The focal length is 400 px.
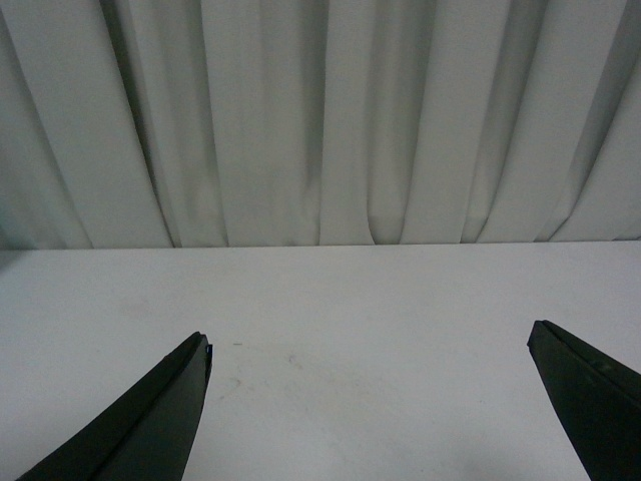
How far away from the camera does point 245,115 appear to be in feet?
1.654

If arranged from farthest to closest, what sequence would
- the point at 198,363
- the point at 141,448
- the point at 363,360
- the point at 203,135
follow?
the point at 203,135 > the point at 363,360 > the point at 198,363 > the point at 141,448

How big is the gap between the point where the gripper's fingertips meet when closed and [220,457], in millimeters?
305

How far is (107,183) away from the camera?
1.874ft

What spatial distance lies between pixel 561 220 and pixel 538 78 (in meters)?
0.245

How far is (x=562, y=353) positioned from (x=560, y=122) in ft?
1.713

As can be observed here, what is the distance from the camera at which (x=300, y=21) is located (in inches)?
17.84

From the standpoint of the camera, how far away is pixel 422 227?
621 millimetres

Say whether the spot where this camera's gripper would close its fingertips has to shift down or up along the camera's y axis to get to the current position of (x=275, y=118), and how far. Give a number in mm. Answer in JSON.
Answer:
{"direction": "up", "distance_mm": 185}

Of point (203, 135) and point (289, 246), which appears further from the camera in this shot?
point (289, 246)

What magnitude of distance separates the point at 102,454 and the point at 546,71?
1.855 feet

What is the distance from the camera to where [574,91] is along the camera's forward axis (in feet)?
1.580

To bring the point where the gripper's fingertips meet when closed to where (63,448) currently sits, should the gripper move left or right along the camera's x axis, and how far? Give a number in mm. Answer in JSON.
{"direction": "left", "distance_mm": 52}

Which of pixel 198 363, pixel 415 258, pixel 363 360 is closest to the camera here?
pixel 198 363

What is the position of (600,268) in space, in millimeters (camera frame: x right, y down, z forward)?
(414, 34, 585)

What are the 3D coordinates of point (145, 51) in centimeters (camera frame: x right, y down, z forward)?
(-20.5, -22.7, 46.2)

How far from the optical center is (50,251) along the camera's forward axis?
0.649 meters

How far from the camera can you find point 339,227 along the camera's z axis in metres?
0.616

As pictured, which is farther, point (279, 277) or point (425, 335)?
point (279, 277)

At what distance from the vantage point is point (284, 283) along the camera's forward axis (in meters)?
0.563

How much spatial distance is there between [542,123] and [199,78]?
43.8 centimetres

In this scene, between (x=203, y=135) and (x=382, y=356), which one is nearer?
(x=382, y=356)

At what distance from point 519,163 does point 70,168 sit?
62.4cm

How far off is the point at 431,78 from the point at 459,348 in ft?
1.047

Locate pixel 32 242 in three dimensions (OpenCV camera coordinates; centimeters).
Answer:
(-47.3, -0.5, 64.7)

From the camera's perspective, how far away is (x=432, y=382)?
0.410 metres

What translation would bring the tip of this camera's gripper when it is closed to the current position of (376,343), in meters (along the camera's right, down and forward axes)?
(0.055, 0.090, 0.359)
